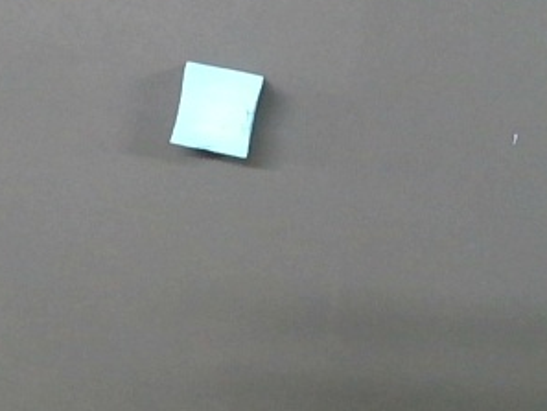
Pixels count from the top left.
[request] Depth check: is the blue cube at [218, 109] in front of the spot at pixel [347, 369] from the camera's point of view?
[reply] Yes.
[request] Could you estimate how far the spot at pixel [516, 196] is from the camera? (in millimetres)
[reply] Roughly 605 mm.
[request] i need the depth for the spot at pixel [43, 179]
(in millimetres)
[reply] Roughly 591 mm.
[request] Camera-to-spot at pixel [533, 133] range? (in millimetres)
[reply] Roughly 597 mm.
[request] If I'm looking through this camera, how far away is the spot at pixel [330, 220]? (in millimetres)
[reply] Roughly 604 mm.
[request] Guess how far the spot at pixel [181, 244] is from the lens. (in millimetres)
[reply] Roughly 604 mm.
